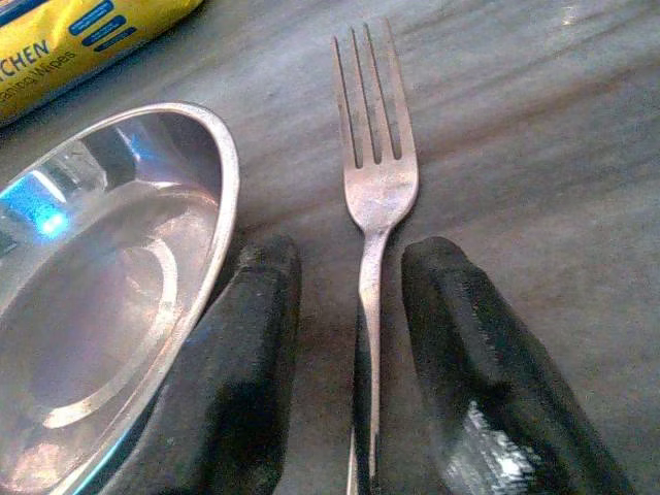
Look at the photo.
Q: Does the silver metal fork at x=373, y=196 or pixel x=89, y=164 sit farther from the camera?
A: Of the silver metal fork at x=373, y=196 and pixel x=89, y=164, the one with the larger depth is pixel x=89, y=164.
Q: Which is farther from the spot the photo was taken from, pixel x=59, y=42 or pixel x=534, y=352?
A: Of pixel x=59, y=42 and pixel x=534, y=352, the more remote from the camera is pixel x=59, y=42.
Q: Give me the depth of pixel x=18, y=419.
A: The picture puts pixel x=18, y=419 at a depth of 135 millimetres.
